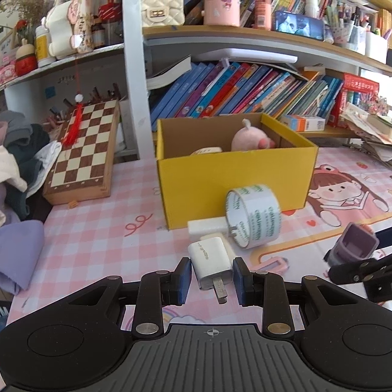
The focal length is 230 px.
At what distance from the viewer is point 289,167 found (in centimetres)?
31.3

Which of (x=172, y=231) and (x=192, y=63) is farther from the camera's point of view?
(x=192, y=63)

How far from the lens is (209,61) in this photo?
55.0 centimetres

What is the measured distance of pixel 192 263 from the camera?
5.68 inches

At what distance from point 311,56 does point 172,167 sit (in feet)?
2.658

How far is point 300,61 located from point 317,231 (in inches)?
28.26

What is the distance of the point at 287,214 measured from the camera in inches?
14.14

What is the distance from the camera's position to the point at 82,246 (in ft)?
1.059

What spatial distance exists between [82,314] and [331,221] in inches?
15.14

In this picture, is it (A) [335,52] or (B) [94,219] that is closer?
(B) [94,219]

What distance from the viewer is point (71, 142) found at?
0.453 m

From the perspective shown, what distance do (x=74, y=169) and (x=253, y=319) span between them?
1.369 ft

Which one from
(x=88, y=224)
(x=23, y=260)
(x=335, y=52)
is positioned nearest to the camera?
(x=23, y=260)

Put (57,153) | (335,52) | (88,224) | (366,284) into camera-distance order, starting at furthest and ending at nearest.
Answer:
1. (335,52)
2. (57,153)
3. (88,224)
4. (366,284)

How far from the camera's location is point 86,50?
410mm

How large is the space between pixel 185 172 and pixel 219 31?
0.399 meters

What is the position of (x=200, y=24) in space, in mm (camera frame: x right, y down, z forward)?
(1, -443, 459)

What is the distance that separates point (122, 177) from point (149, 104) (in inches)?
9.57

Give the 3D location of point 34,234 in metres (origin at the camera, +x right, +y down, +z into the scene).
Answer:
(-0.256, 0.056, 0.282)

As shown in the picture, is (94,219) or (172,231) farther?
(94,219)

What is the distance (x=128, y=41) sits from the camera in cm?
40.2

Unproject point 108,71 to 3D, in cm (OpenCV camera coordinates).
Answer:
(-31.8, -44.3, 67.1)

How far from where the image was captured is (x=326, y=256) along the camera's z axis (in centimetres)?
18.6
